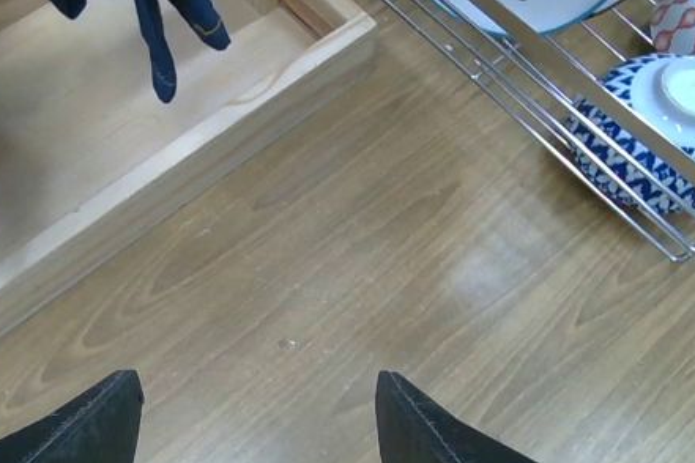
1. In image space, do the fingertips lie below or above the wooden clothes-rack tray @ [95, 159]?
The fingertips appear below the wooden clothes-rack tray @ [95, 159] in the 2D image.
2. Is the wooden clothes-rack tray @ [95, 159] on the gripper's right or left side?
Left, I think.
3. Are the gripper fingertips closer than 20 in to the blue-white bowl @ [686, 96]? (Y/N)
Y.
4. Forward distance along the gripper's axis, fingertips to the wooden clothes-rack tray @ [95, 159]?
That'd be 0.300 m.
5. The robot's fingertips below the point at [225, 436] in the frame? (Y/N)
N.
